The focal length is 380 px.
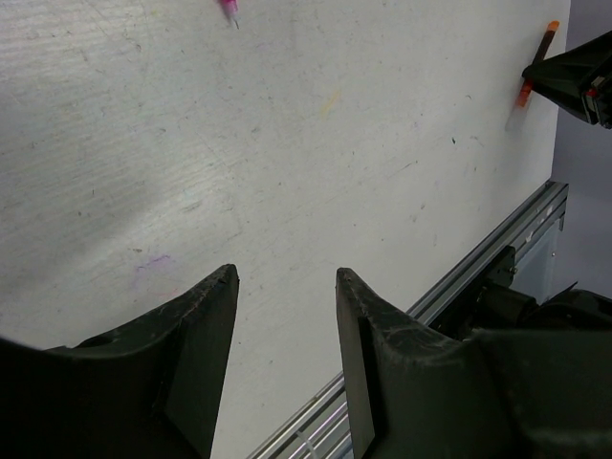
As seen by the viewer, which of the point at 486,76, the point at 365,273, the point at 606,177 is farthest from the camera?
the point at 606,177

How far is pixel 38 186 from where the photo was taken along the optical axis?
163 millimetres

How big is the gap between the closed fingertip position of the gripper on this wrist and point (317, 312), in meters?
0.164

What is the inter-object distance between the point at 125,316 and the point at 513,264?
0.540 metres

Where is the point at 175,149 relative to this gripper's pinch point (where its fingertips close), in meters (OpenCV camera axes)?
(-0.060, -0.061, 0.048)

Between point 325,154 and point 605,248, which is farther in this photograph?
point 605,248

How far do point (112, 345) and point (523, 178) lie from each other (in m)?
0.564

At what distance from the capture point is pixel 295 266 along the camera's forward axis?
27.6 cm

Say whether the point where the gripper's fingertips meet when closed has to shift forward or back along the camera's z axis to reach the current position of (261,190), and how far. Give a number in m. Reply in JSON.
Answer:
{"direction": "forward", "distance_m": 0.090}

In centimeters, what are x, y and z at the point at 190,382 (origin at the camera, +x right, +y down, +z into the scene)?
(-2.6, 3.6, 9.0)

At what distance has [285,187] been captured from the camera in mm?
251

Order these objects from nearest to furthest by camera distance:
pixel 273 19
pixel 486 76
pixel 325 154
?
pixel 273 19, pixel 325 154, pixel 486 76

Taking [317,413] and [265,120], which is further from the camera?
[317,413]

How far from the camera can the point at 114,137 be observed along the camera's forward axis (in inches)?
6.96

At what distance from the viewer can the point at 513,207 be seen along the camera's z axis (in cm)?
51.2

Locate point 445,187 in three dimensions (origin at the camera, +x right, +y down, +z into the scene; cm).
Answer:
(14.9, -4.6, 38.1)

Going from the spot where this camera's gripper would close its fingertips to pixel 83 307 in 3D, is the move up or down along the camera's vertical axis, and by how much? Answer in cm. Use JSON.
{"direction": "down", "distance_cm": 2.1}

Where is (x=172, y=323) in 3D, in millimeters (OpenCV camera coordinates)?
(-30, 21, 88)

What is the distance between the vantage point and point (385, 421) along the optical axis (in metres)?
0.066

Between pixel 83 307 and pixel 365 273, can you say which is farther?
pixel 365 273

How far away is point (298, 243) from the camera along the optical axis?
0.891ft

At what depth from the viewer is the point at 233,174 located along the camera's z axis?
0.223 meters

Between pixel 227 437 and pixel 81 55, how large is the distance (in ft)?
0.850

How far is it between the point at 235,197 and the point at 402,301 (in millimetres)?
233

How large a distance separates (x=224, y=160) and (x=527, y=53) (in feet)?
1.310

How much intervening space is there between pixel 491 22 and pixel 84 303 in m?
0.415

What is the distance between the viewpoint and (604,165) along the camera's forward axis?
565 millimetres
